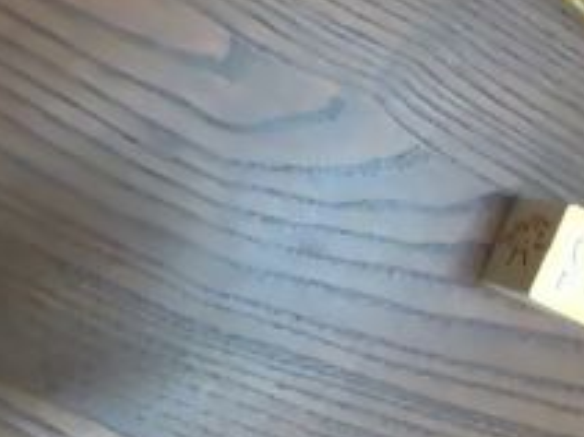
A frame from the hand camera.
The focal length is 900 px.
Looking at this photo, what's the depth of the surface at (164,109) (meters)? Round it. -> 0.27 m.
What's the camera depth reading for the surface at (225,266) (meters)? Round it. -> 0.27 m.
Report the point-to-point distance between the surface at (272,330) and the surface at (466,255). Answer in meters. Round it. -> 0.07 m.
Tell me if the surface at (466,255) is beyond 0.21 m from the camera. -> Yep.
